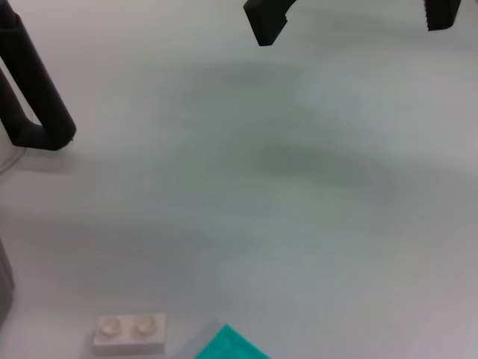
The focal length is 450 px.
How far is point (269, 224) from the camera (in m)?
0.270
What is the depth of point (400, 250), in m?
0.256
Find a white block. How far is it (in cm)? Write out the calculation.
Position in the image: (138, 334)
Edges: (94, 336), (166, 333)
Size in pixels = √((166 - 94)² + (336 - 333)²) = 72 px
Real size ≈ 3.2 cm
Distance = focal length × real size / size in pixels = 450 × 3.2 / 72 = 20.0 cm
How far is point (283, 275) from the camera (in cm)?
24.1
